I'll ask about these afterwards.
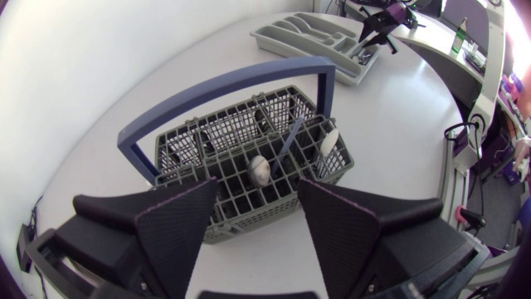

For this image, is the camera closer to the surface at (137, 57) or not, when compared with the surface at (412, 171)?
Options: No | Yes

No

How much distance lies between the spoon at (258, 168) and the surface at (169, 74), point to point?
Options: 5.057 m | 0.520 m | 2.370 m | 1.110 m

0.520 m

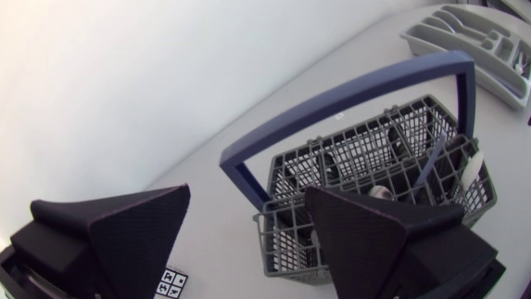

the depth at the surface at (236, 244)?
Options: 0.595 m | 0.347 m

0.347 m

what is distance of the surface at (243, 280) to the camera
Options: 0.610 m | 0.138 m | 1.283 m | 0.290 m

0.290 m

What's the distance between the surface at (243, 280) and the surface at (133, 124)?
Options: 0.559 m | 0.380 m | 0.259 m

0.559 m

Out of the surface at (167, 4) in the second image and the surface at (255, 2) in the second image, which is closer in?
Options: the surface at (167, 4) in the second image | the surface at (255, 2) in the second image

the surface at (167, 4) in the second image

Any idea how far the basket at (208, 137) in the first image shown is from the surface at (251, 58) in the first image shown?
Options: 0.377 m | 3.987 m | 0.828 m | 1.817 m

0.377 m

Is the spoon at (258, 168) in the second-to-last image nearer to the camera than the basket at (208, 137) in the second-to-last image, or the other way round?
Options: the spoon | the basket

the spoon

